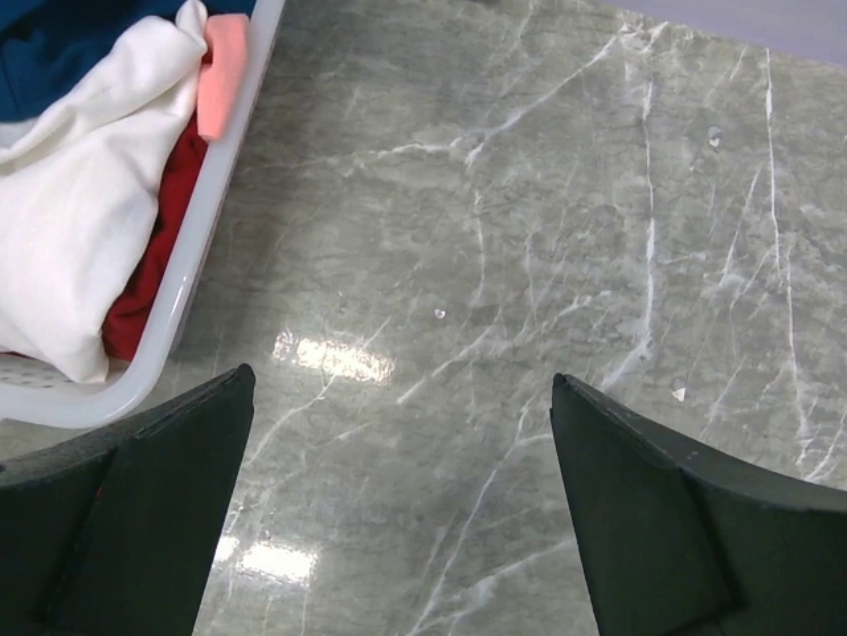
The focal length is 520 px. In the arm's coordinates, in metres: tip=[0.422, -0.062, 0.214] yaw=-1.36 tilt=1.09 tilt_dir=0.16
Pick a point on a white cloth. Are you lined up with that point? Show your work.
White cloth: at (81, 166)
Going straight down, the gripper lands at: (381, 407)
Offset right in the picture ≈ -0.133 m
Offset up in the picture ≈ 0.093 m
Picture right, in the arm's axes = (cos(yaw), sin(yaw)) = (cos(-1.36), sin(-1.36)) = (0.209, -0.978)
Picture up, in the arm's axes = (-sin(yaw), cos(yaw)) = (0.978, 0.209)
Move = offset right · picture right + offset up · picture up = -0.133 · (0.209, -0.978) + 0.093 · (0.978, 0.209) = (0.063, 0.150) m
New position = tip + move = (0.422, -0.062) + (0.063, 0.150) = (0.485, 0.088) m
Length of the move = √(0.063² + 0.150²) = 0.163 m
Lined up (within 0.02 m)? 0.163 ≥ 0.02, so no
